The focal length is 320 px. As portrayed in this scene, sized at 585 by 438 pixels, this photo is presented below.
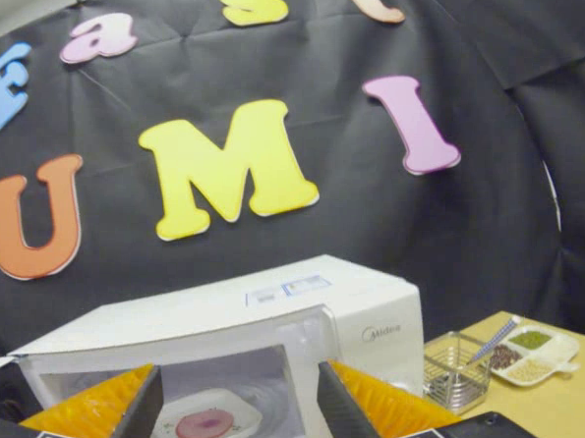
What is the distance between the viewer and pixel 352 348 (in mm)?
232

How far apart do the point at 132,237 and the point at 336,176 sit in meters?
0.464

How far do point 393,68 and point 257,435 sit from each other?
3.136 feet

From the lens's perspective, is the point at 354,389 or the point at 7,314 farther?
the point at 7,314

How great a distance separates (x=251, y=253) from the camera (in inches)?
25.22

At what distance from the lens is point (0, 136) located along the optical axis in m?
0.527

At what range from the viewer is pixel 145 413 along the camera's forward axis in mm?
95

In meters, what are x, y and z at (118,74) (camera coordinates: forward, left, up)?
(0.626, 0.409, 0.433)

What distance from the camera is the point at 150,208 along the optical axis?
60.5 cm

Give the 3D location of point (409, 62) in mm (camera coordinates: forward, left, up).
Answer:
(756, -362, 509)

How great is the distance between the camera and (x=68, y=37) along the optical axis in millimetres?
599

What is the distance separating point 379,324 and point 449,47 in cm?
105.4

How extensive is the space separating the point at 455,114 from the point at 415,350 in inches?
31.02

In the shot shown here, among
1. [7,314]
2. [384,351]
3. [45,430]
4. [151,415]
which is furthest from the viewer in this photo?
[7,314]

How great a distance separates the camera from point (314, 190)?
0.682 m

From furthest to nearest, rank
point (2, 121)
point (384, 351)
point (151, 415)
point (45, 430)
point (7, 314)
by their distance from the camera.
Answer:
point (2, 121) > point (7, 314) > point (384, 351) > point (151, 415) > point (45, 430)

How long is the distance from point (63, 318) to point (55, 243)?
196 millimetres

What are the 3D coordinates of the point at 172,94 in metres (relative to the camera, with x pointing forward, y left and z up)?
(0.649, 0.264, 0.340)

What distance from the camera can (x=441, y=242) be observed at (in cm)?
71.5

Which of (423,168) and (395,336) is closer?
(395,336)

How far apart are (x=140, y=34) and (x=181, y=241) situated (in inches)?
26.11

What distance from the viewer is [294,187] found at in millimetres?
675

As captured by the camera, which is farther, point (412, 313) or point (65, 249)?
point (65, 249)
